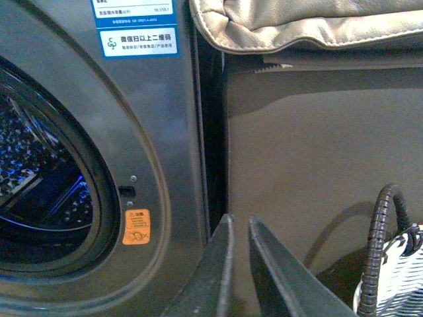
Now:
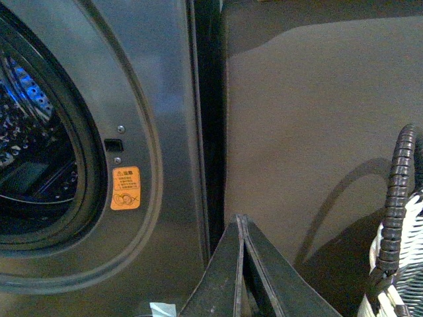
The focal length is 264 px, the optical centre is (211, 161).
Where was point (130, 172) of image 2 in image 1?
[141, 213]
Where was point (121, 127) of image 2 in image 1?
[134, 177]
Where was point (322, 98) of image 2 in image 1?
[314, 153]
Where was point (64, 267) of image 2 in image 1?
[78, 292]
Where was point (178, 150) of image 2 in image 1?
[186, 197]
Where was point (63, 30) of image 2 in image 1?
[85, 101]
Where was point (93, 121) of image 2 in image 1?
[108, 171]
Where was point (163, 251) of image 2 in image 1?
[171, 279]
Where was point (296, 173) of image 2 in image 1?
[292, 213]
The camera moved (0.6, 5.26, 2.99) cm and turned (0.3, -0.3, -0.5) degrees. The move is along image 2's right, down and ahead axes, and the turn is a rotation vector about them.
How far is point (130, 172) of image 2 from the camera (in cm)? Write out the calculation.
Match in image 1: (141, 213)
Lens distortion: small
Without the rotation = (141, 213) rotated by (-0.3, 0.3, 0.5) degrees = (142, 214)
Shift in y = 214 - 172 = 42 px
Pixels from centre = 214 - 161 = 53 px
Depth = (focal length · move down - pixels from centre · move ahead) / shift = (264 · 5.26 - 53 · 2.99) / 42 = (1388.64 - 158.47) / 42 = 1230.17 / 42 = 29.3 cm
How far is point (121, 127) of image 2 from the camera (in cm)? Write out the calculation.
Match in image 1: (134, 177)
Lens distortion: small
Without the rotation = (134, 177) rotated by (-0.3, 0.3, 0.5) degrees = (135, 178)
Shift in y = 178 - 127 = 51 px
Pixels from centre = 178 - 161 = 17 px
Depth = (focal length · move down - pixels from centre · move ahead) / shift = (264 · 5.26 - 17 · 2.99) / 51 = (1388.64 - 50.83) / 51 = 1337.81 / 51 = 26.2 cm
